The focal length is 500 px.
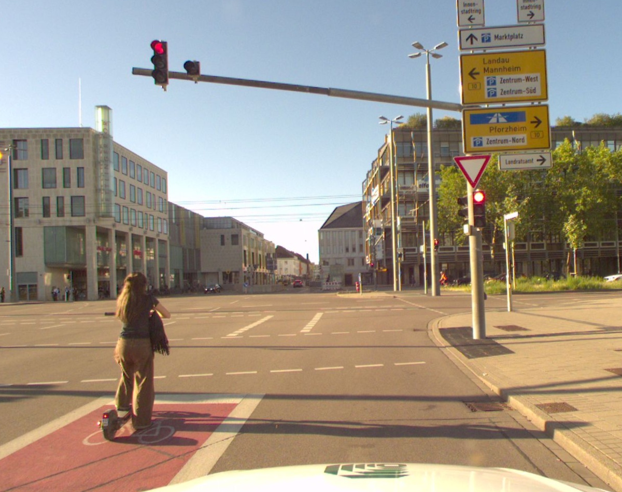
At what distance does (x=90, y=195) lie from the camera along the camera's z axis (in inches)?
2566

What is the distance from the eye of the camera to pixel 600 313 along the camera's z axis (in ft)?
48.1

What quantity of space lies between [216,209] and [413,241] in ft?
116

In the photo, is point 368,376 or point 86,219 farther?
point 86,219

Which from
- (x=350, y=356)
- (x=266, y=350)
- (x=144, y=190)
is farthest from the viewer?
(x=144, y=190)

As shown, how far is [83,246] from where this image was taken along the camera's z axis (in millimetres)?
69225

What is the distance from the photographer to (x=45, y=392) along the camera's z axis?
7.08 m

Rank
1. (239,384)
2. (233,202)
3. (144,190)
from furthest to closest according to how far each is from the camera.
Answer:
1. (144,190)
2. (233,202)
3. (239,384)

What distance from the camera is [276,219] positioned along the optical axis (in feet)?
123

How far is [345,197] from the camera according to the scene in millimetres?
34735

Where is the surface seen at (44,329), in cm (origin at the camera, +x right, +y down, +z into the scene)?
(-848, 270, 1711)

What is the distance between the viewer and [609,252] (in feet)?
211

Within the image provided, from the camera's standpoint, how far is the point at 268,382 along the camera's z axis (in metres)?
7.11

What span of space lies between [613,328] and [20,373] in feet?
39.2

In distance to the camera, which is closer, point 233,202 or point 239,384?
point 239,384

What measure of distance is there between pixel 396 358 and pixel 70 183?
213 feet

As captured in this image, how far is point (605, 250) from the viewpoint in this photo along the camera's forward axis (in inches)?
2532

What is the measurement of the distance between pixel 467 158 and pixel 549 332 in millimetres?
4358

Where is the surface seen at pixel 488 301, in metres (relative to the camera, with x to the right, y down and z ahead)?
(8.69, 2.66, 23.52)

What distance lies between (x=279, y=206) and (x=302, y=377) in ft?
100

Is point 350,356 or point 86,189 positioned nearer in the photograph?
point 350,356

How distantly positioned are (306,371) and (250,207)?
30.3 metres

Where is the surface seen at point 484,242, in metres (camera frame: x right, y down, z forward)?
(25.70, -0.54, 71.34)
